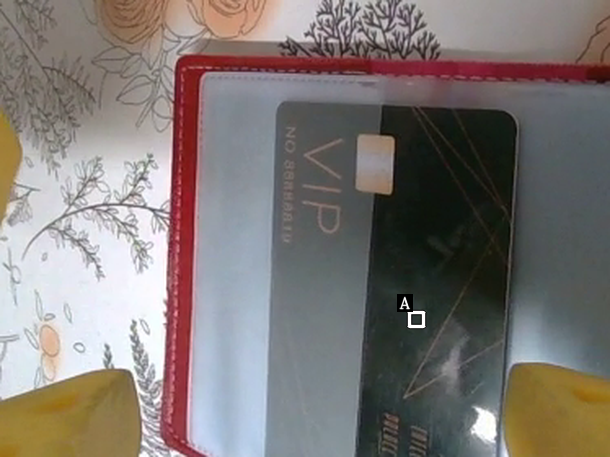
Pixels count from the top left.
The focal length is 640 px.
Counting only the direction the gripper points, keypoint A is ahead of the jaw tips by 1.0 in.
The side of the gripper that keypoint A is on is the right.
